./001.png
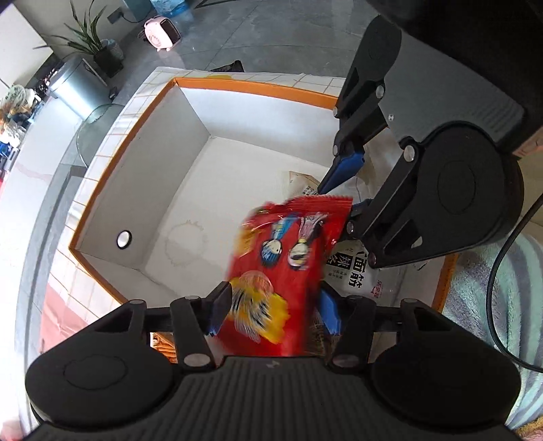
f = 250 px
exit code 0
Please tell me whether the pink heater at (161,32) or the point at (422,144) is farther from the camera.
pink heater at (161,32)
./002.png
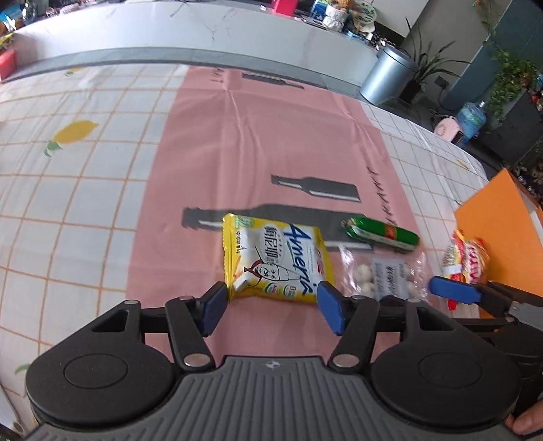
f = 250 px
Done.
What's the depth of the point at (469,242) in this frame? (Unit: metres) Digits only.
0.217
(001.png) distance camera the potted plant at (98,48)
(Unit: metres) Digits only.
1.110
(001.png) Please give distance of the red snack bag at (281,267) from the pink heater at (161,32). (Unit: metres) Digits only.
1.682
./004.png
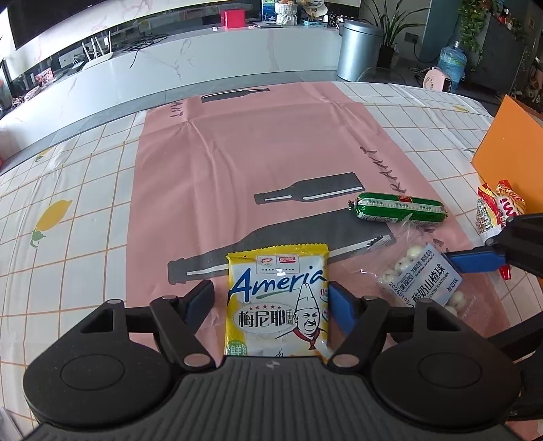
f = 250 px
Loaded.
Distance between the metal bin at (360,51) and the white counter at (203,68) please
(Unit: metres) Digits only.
0.951
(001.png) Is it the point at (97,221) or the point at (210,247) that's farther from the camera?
point at (210,247)
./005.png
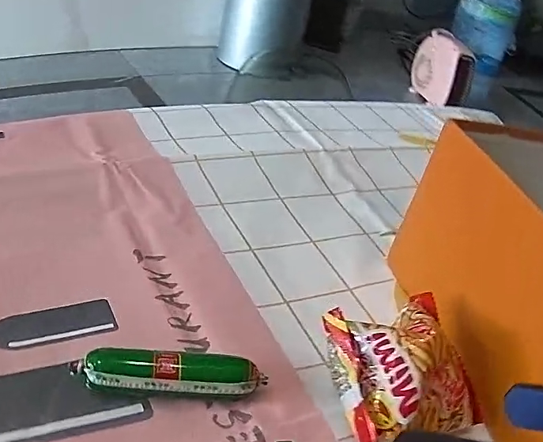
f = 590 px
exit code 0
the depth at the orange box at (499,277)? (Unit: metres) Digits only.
0.317
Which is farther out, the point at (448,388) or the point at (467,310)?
point at (467,310)
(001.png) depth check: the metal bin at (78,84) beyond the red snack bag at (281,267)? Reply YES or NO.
YES.
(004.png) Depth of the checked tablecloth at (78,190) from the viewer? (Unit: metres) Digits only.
0.219
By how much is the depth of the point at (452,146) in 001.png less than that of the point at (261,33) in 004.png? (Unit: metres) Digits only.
1.110
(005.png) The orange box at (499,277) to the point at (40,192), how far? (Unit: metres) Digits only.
0.303
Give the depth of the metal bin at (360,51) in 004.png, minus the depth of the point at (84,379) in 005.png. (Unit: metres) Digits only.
0.927
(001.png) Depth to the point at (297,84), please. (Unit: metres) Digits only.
0.315
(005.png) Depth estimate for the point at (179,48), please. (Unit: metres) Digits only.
1.802
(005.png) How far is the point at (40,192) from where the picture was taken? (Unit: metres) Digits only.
0.390
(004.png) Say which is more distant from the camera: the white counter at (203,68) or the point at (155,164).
white counter at (203,68)
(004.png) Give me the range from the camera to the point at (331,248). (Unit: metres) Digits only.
0.185
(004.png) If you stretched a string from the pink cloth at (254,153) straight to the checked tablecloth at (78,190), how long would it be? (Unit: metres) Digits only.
0.203
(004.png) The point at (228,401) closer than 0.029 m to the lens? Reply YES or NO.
NO.
